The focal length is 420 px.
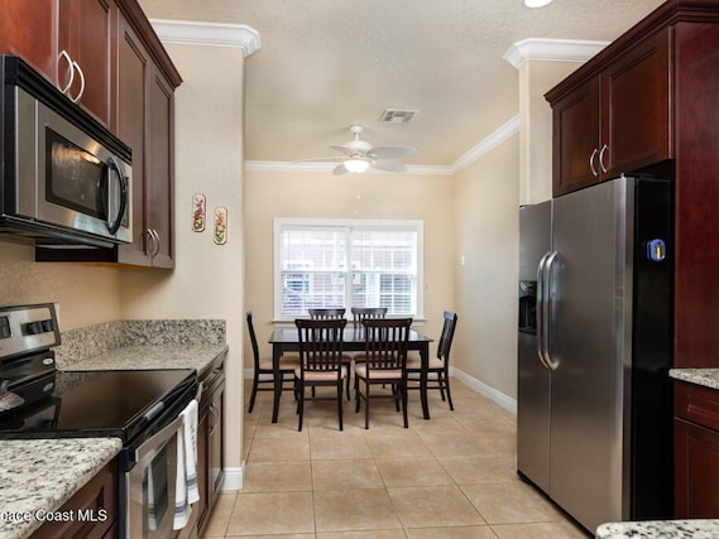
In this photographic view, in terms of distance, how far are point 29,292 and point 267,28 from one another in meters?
1.93

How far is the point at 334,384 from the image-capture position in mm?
3615

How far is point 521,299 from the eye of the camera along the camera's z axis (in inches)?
104

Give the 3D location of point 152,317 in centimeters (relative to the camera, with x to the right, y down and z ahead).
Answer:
(-125, 29, 249)

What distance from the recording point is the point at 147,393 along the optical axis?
55.8 inches

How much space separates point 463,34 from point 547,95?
0.66 m

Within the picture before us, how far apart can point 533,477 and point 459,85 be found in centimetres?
277

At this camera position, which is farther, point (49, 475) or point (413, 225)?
point (413, 225)

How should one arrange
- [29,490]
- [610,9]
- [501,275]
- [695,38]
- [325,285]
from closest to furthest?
[29,490] → [695,38] → [610,9] → [501,275] → [325,285]

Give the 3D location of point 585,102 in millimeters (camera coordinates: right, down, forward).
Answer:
(1274, -942, 2434)

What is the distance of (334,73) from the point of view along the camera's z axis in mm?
3059

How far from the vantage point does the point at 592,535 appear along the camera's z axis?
2110 mm

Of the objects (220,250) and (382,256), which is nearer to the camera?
(220,250)

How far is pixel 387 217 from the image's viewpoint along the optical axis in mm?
5528

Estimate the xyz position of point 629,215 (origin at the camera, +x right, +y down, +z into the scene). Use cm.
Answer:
(118, -24, 190)

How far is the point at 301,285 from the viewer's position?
5.38 meters

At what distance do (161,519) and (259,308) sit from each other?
401 cm

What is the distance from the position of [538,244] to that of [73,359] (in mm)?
2514

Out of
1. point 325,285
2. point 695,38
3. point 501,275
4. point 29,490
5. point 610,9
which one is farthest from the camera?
point 325,285

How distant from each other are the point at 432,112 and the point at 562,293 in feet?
7.29

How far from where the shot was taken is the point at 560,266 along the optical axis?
7.46 ft

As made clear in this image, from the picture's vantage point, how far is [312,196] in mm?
5394

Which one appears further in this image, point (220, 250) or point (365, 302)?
point (365, 302)
